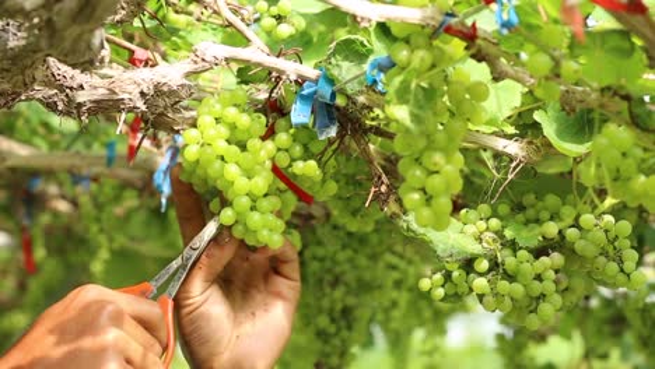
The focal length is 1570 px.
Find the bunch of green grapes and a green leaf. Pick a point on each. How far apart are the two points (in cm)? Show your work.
Bunch of green grapes: pixel (539, 262), depth: about 127.7 cm
Green leaf: pixel (445, 239), depth: about 130.7 cm
Gap across the image: about 7.6 cm
Depth gap = 130.7 - 127.7 = 3.0 cm
Straight-line distance = sqrt(gap across the image^2 + depth gap^2) = sqrt(7.6^2 + 3.0^2) = 8.2 cm
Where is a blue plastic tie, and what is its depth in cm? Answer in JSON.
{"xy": [165, 171], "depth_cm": 147.0}
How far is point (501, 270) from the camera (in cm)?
129.1
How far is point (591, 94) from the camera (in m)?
1.058
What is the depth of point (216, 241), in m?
1.346
